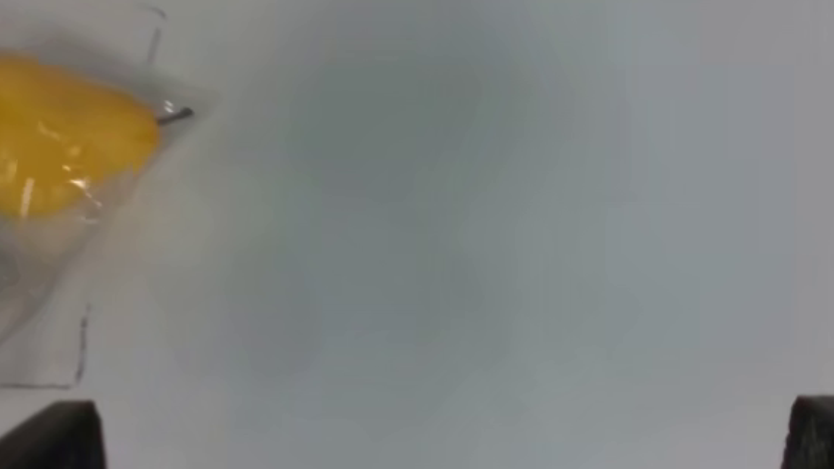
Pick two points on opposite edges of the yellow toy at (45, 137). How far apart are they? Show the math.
True size ~ 7.5 cm
Opposite edges: (14, 218), (70, 73)
Apparent size = sqrt((70 - 14)**2 + (218 - 73)**2) = 155 px
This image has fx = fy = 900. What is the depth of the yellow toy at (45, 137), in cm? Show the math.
Depth = focal length * true size / apparent size = 900 * 7.5 / 155 = 43.5 cm
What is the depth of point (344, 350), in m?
0.431
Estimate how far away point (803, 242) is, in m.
0.474
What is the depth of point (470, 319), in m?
0.443
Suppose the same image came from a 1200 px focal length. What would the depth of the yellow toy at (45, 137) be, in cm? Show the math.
Depth = focal length * true size / apparent size = 1200 * 7.5 / 155 = 58.1 cm
